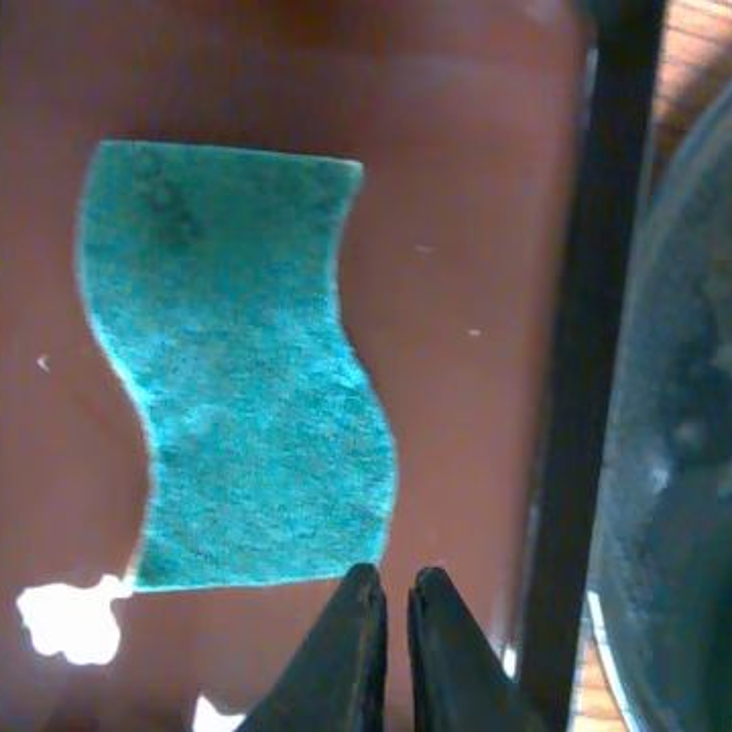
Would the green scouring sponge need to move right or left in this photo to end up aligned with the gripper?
Right.
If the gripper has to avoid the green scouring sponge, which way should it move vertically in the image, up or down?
Down.
